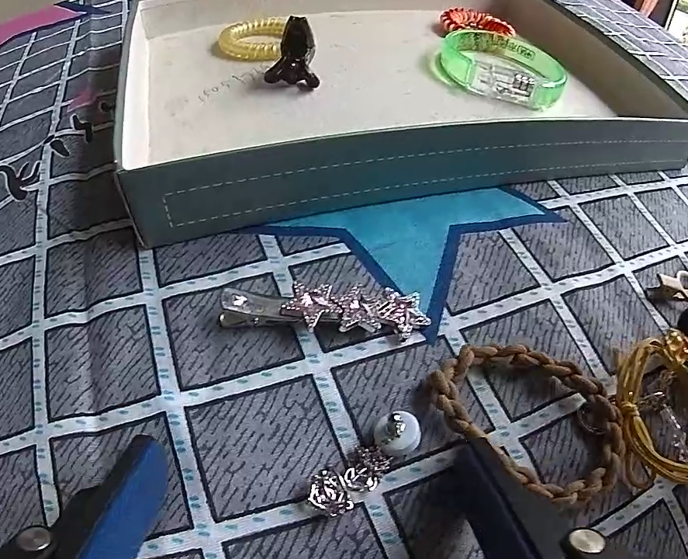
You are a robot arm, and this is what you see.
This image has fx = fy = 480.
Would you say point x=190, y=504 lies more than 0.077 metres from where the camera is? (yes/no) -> Yes
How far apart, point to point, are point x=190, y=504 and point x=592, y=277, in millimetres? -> Roughly 158 millimetres
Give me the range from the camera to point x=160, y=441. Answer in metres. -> Roughly 0.118 metres
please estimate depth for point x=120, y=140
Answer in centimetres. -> Roughly 14.6 centimetres
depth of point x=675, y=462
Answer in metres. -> Roughly 0.110 metres
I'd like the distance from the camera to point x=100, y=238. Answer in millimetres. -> Roughly 162 millimetres
